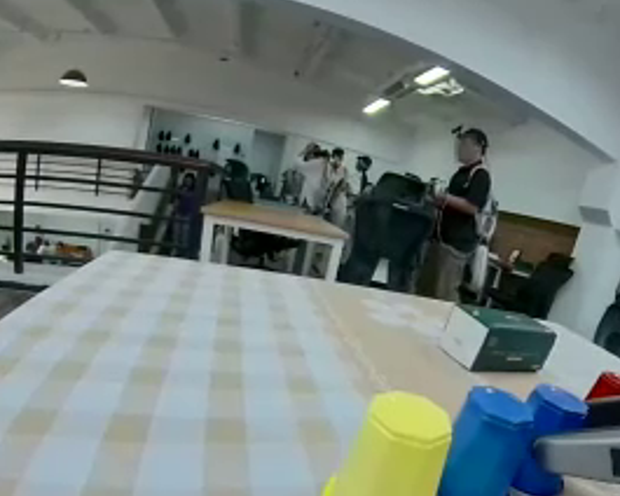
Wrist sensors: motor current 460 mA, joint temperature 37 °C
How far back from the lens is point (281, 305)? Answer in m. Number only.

0.55

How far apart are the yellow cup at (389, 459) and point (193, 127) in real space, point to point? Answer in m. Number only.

6.29

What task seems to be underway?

The gripper seems to be handling colourful plastic cups on a table.

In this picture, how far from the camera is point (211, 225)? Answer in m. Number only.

1.85

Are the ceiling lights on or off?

The ceiling lights are on.

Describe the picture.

A table with a checked cloth holds colourful cups and a small box, with people, chairs and another table in the room behind.

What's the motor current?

460 mA

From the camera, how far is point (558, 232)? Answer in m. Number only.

3.35

